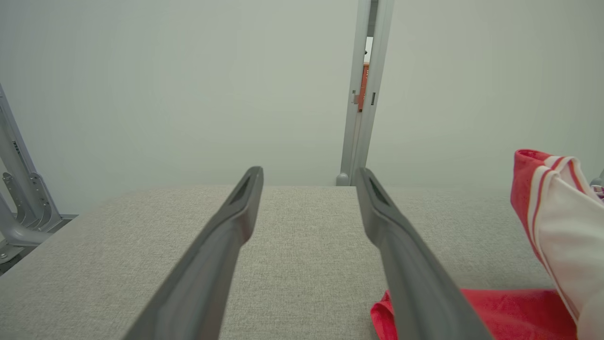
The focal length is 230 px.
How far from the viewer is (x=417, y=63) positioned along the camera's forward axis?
60.8cm

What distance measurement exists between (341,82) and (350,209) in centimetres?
40.3

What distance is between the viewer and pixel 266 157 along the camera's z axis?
2.347 ft

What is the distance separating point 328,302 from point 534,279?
23.2 centimetres

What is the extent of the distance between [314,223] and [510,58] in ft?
2.366

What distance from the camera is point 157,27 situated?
0.557m

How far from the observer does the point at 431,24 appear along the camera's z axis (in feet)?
1.874

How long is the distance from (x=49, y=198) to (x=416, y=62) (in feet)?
3.967

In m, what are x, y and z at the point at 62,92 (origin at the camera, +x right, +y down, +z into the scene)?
(-0.660, -0.188, 0.603)

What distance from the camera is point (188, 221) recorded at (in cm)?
32.1

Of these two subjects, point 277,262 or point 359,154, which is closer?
point 277,262

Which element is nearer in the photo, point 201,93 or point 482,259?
point 482,259

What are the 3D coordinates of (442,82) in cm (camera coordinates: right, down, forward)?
(38.5, -21.5, 63.0)

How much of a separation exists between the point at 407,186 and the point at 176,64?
776 mm

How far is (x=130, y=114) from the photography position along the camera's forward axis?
2.101ft

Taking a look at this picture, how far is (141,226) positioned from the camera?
312mm

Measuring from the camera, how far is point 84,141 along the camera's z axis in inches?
26.11

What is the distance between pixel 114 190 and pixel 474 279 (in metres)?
0.937

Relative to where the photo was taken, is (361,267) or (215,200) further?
(215,200)

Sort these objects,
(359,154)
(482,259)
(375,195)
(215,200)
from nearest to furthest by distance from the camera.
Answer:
(375,195), (482,259), (215,200), (359,154)

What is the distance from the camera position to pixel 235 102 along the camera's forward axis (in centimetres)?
64.2

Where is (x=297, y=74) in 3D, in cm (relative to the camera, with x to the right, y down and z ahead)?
(-1.4, -23.1, 62.0)

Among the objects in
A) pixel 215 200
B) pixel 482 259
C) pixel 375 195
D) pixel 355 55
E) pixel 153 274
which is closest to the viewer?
pixel 375 195
